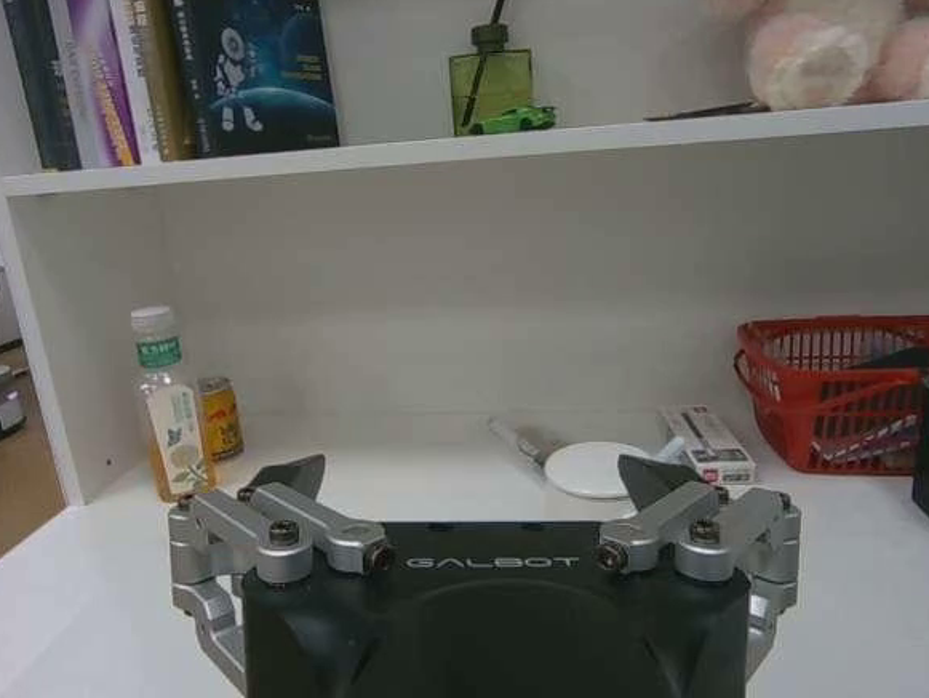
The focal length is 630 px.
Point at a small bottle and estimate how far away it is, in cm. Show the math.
Location: (170, 401)
Edges: (141, 408), (197, 397)
Size in the image = √((197 − 141)² + (408 − 397)²) = 57 px
Real size ≈ 5.4 cm
Depth = focal length × real size / size in the image = 630 × 5.4 / 57 = 59.7 cm
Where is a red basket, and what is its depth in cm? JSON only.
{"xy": [833, 418], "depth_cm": 57.2}
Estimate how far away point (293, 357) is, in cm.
82.6
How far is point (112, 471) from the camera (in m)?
0.693
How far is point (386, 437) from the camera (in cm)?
75.8
